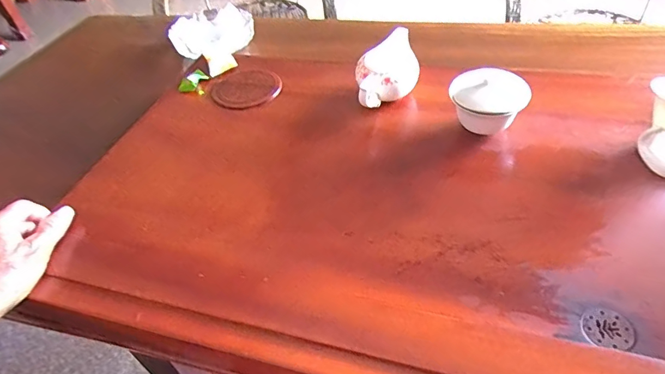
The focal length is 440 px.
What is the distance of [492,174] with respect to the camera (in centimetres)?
47.0

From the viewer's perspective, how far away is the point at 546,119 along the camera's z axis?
0.509 metres

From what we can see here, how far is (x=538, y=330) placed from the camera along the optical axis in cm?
33.8

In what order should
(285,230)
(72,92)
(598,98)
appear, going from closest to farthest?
(285,230) < (598,98) < (72,92)

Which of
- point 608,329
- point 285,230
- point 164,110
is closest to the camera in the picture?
point 608,329

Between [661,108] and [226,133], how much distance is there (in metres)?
0.470

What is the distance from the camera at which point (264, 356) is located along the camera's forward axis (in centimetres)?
34.4

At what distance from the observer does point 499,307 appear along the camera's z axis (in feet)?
1.165

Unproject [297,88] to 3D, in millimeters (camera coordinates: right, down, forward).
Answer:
(-49, -136, 608)

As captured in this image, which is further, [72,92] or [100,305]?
[72,92]

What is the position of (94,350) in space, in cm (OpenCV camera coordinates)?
(-67.1, 46.2, 123.8)

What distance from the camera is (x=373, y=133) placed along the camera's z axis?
54.9cm

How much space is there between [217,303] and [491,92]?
1.137 feet

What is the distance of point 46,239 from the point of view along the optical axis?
421 mm

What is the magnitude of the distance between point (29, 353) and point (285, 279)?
1.293m

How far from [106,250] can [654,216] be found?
20.45 inches

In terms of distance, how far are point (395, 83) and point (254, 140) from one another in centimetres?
18.4

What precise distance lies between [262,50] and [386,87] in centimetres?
41.2

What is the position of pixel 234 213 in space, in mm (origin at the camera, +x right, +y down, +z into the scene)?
(-103, 29, 464)

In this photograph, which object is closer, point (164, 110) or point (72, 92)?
point (164, 110)

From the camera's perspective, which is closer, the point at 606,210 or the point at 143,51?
the point at 606,210

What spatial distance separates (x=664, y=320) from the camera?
13.24 inches

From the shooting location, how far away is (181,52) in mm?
783
